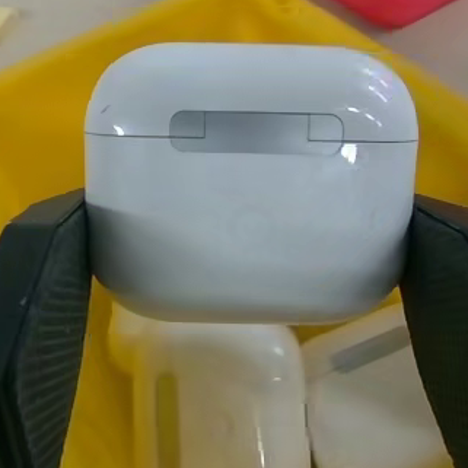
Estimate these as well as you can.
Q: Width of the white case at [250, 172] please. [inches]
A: Around 2.0 in.
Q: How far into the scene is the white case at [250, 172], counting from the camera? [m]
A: Around 0.086 m.
